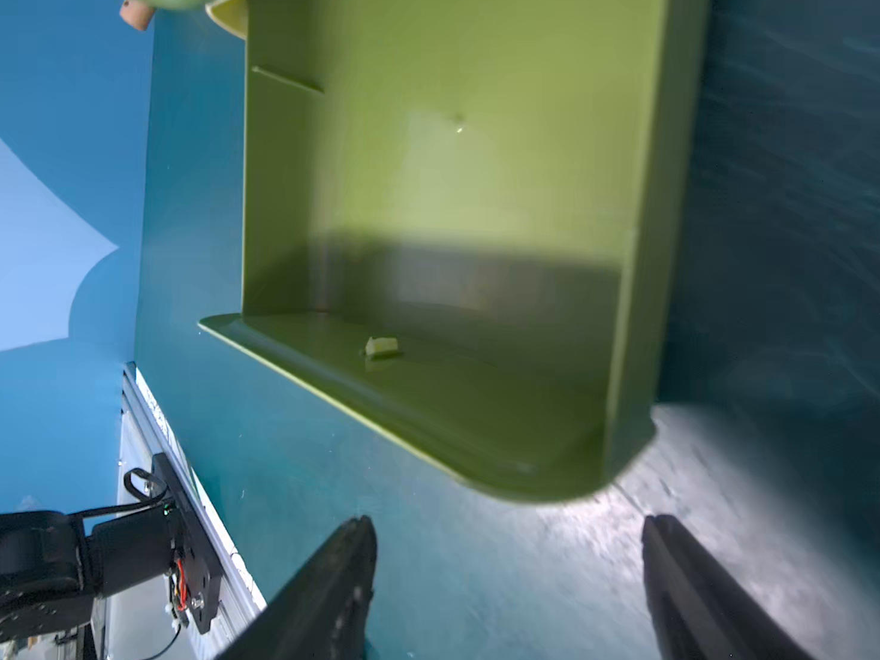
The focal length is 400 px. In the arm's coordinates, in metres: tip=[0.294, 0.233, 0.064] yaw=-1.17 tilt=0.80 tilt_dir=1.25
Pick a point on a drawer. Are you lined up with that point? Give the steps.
Drawer: pixel (452, 184)
Spot straight below the gripper: (604, 496)
Gap right in the image ≈ -0.059 m
Gap up in the image ≈ 0.107 m
Image right, in the arm's axes = (cos(yaw), sin(yaw)) = (cos(-1.17), sin(-1.17)) = (0.390, -0.921)
Image up, in the arm's axes = (-sin(yaw), cos(yaw)) = (0.921, 0.390)
Move = gap right × image right + gap up × image up = -0.059 × (0.390, -0.921) + 0.107 × (0.921, 0.390) = (0.076, 0.096) m
Target = tip + move = (0.294, 0.233) + (0.076, 0.096) = (0.370, 0.329) m
Distance to move = √(0.076² + 0.096²) = 0.122 m
Lined up (within 0.02 m)? 0.122 ≥ 0.02, so no
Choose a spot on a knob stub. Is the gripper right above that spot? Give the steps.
Knob stub: pixel (380, 346)
Spot straight below the gripper: (604, 496)
Gap right in the image ≈ -0.067 m
Gap up in the image ≈ 0.047 m
Image right, in the arm's axes = (cos(yaw), sin(yaw)) = (cos(-1.17), sin(-1.17)) = (0.390, -0.921)
Image up, in the arm's axes = (-sin(yaw), cos(yaw)) = (0.921, 0.390)
Move = gap right × image right + gap up × image up = -0.067 × (0.390, -0.921) + 0.047 × (0.921, 0.390) = (0.017, 0.080) m
Target = tip + move = (0.294, 0.233) + (0.017, 0.080) = (0.311, 0.313) m
Distance to move = √(0.017² + 0.080²) = 0.082 m
Lined up (within 0.02 m)? 0.082 ≥ 0.02, so no
